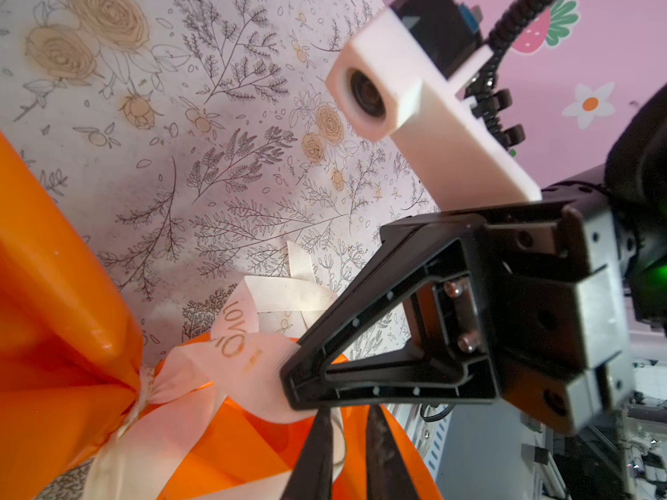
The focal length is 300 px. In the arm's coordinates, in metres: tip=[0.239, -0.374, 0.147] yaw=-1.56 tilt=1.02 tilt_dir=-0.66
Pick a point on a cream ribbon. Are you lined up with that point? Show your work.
Cream ribbon: pixel (120, 470)
Spot straight below the gripper: (189, 380)
Gap right in the picture ≈ -0.042 m
Gap up in the picture ≈ -0.021 m
Picture right, in the arm's axes = (cos(yaw), sin(yaw)) = (cos(-1.56), sin(-1.56)) = (0.011, -1.000)
Picture up, in the arm's axes = (-sin(yaw), cos(yaw)) = (1.000, 0.011)
Move = gap right * picture right + gap up * picture up = -0.042 * (0.011, -1.000) + (-0.021) * (1.000, 0.011) = (-0.021, 0.042) m
Target = tip + move = (0.239, -0.374) + (-0.021, 0.042) = (0.218, -0.332) m
Distance to move = sqrt((-0.021)^2 + 0.042^2) = 0.047 m
Lined up (within 0.02 m)? 0.047 >= 0.02, so no
